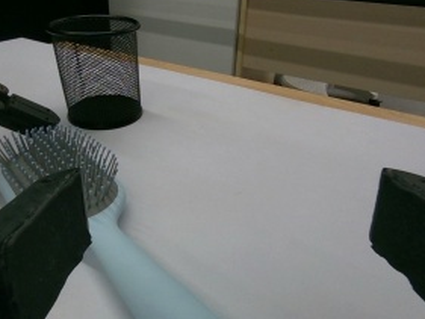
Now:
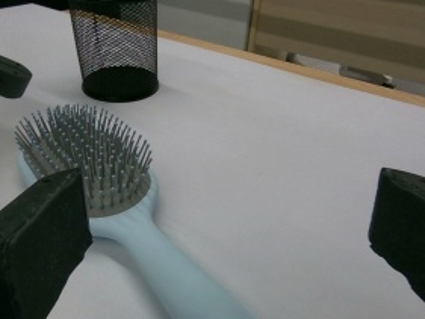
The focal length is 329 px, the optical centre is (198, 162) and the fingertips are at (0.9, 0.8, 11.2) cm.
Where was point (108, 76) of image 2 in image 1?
[91, 105]
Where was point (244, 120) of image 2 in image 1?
[226, 141]
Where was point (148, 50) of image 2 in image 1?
[130, 79]
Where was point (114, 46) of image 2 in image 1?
[96, 76]
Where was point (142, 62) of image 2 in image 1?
[125, 91]
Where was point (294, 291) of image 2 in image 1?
[278, 303]
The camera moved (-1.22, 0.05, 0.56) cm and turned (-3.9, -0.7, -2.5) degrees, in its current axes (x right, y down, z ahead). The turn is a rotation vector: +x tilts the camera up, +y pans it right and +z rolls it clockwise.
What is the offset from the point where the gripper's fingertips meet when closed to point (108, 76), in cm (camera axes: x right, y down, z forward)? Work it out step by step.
Match in image 1: (91, 105)
Lens distortion: small
Corrected for the turn = (91, 105) rotated by (3.9, 0.7, 2.5) degrees = (97, 77)
Shift in x = 97 - 108 = -11 px
Pixels from centre = 97 - 198 = -101 px
Depth = (focal length · move right - pixels from centre · move ahead) / shift = (329 · (-1.22) - (-101) · 0.56) / (-11) = (-401.38 - (-56.56)) / (-11) = -344.82 / (-11) = 31.3 cm
Right of the camera = (x - centre x) · depth / focal length = (108 - 198) · 31.3 / 329 = -8.6 cm
Down from the camera = (y - centre y) · depth / focal length = (76 - 162) · 31.3 / 329 = -8.2 cm
From the fingertips = (right, down, depth) - fingertips = (-8.6, -8.2, 31.3) - (0.9, 0.8, 11.2) = (-9.5, -9.0, 20.1) cm
Between the fingers? no
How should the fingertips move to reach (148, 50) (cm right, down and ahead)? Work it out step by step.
Match in image 1: (130, 79)
Lens distortion: small
Corrected for the turn = (130, 79) rotated by (3.9, 0.7, 2.5) degrees = (137, 52)
Shift in x = 137 - 148 = -11 px
Pixels from centre = 137 - 198 = -61 px
Depth = (focal length · move right - pixels from centre · move ahead) / shift = (329 · (-1.22) - (-61) · 0.56) / (-11) = (-401.38 - (-34.16)) / (-11) = -367.22 / (-11) = 33.4 cm
Right of the camera = (x - centre x) · depth / focal length = (148 - 198) · 33.4 / 329 = -5.1 cm
Down from the camera = (y - centre y) · depth / focal length = (50 - 162) · 33.4 / 329 = -11.4 cm
From the fingertips = (right, down, depth) - fingertips = (-5.1, -11.4, 33.4) - (0.9, 0.8, 11.2) = (-6.0, -12.2, 22.2) cm
Between the fingers? no
